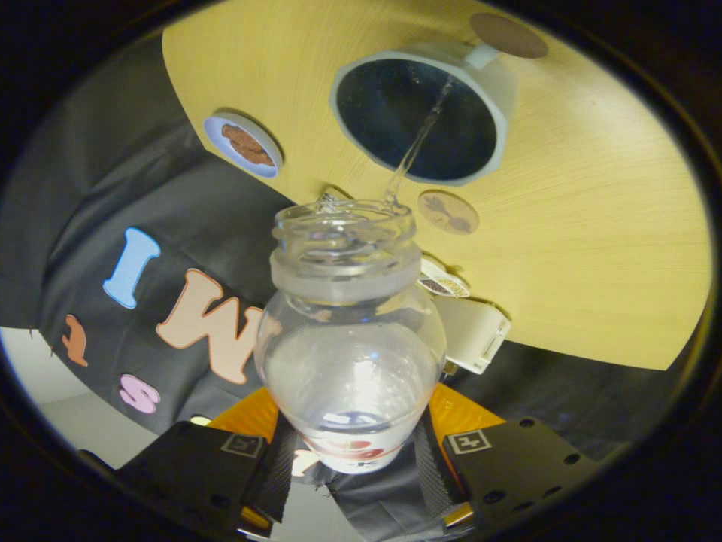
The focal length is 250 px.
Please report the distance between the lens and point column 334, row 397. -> about 6.9 cm
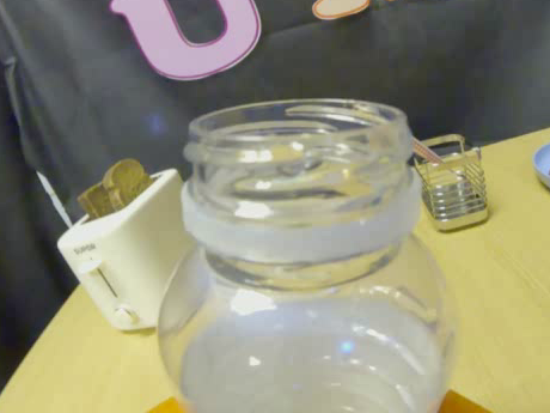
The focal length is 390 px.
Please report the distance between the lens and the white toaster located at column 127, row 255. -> about 40.4 cm
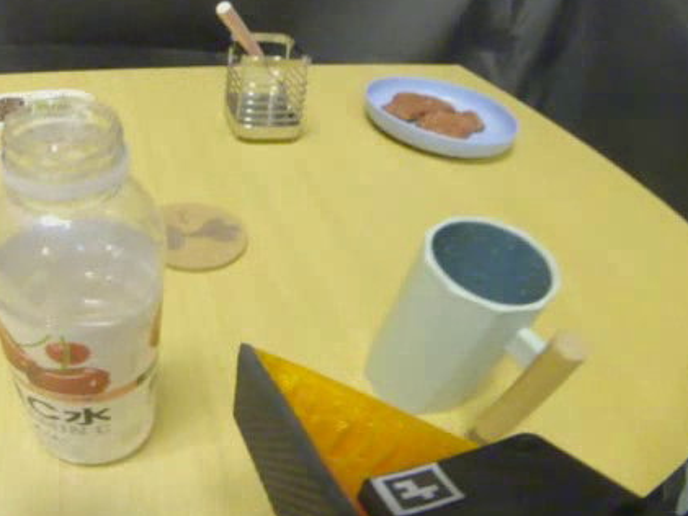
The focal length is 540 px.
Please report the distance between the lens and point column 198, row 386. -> about 27.9 cm
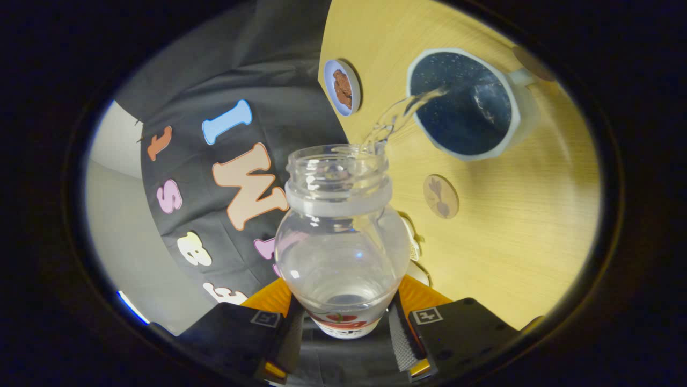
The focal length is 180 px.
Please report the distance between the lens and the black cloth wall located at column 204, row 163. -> about 63.1 cm
